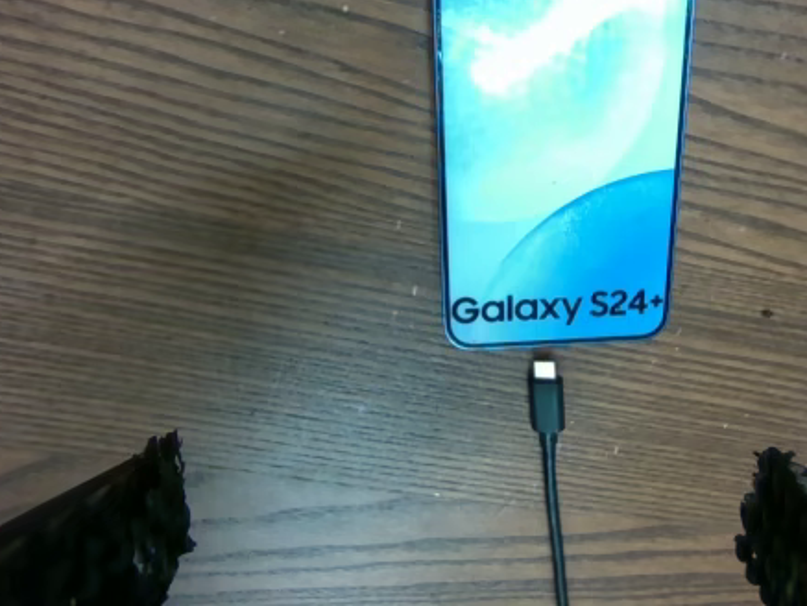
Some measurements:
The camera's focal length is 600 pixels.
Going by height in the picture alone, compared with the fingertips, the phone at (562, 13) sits higher.
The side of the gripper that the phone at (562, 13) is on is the right.
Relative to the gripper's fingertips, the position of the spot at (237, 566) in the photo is lower.
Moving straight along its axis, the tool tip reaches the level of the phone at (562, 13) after 117 mm.
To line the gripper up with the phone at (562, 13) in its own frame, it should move 25 mm to the right and 64 mm up.
